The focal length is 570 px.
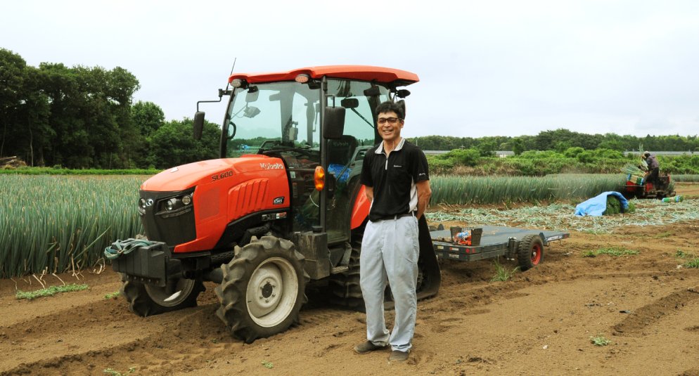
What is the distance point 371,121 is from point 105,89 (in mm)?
41933

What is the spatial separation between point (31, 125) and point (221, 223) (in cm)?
3676

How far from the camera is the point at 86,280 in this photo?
23.8 ft

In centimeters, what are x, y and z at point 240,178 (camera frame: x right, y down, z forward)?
(-97, -9, 512)

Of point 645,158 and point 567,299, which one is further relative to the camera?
point 645,158

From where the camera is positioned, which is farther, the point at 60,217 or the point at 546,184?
the point at 546,184

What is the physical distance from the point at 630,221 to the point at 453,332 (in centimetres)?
1026

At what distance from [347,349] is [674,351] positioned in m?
2.49

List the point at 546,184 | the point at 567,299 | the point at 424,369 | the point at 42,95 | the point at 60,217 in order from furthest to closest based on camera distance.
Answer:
the point at 42,95, the point at 546,184, the point at 60,217, the point at 567,299, the point at 424,369

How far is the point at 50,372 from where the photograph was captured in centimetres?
416

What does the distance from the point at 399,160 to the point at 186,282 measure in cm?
277

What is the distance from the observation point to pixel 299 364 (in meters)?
4.23

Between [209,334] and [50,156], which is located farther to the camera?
[50,156]

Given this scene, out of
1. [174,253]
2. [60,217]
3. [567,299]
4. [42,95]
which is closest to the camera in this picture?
[174,253]

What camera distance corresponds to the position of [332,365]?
4.20m

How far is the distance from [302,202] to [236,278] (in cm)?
123

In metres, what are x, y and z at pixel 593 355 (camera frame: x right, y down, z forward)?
(1.83, 1.26, 4.30)

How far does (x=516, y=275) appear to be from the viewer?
7383 mm

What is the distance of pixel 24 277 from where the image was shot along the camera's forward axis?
23.1 feet

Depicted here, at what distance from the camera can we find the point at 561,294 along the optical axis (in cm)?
634

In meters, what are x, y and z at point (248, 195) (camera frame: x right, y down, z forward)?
(-0.91, 0.06, 5.17)

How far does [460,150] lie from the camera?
29688mm

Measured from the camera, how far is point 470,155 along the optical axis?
91.9 feet
